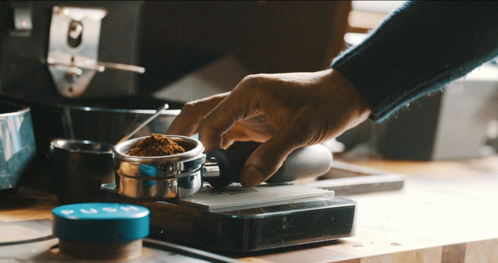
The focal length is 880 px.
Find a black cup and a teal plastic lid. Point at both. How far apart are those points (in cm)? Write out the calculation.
Black cup: pixel (80, 169), depth ~ 76.5 cm
Teal plastic lid: pixel (101, 223), depth ~ 62.0 cm
Offset in the image plane ~ 5.2 cm
Depth offset = 76.5 - 62.0 = 14.5 cm
Total distance = sqrt(offset in the image plane**2 + depth offset**2) = sqrt(5.2**2 + 14.5**2) = 15.4 cm
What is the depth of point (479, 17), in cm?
72.5
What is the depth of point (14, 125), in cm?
76.6
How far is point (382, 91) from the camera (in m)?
0.757
